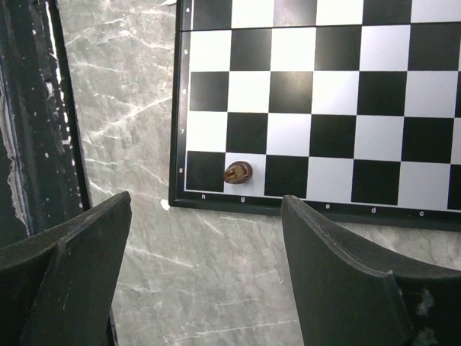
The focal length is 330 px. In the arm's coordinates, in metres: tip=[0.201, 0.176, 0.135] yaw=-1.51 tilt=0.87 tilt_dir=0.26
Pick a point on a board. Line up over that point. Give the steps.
Board: pixel (353, 82)
Going straight down, the gripper lands at: (237, 185)
Gap right in the image ≈ 0.080 m
Gap up in the image ≈ 0.072 m
Image right, in the arm's axes = (cos(yaw), sin(yaw)) = (cos(-1.51), sin(-1.51)) = (0.061, -0.998)
Image up, in the arm's axes = (-sin(yaw), cos(yaw)) = (0.998, 0.061)
Move = gap right · image right + gap up · image up = 0.080 · (0.061, -0.998) + 0.072 · (0.998, 0.061) = (0.077, -0.075) m
Target = tip + move = (0.201, 0.176) + (0.077, -0.075) = (0.278, 0.101) m
Distance to move = √(0.077² + (-0.075)²) = 0.107 m
Lined up to begin with (within 0.02 m)? 0.107 ≥ 0.02, so no
